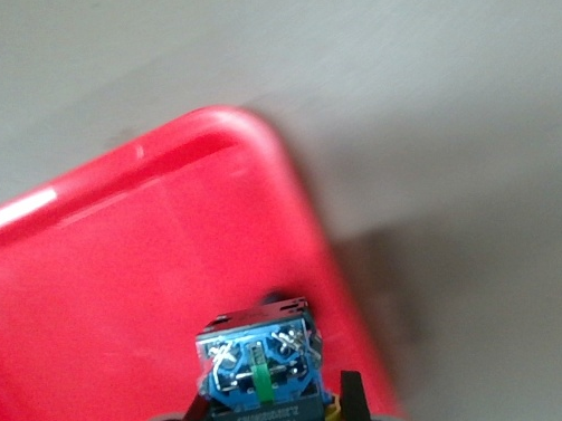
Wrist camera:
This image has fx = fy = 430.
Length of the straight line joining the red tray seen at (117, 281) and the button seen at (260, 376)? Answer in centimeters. Around 21.3 centimeters, point to point.
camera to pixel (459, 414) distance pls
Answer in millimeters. Roughly 279 millimeters from the viewpoint.
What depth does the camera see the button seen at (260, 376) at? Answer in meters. About 0.124 meters.
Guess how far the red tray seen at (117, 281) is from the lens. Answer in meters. That's 0.308 meters.
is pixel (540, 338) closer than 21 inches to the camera yes
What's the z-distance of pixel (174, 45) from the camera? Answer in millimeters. About 259 millimeters from the camera.
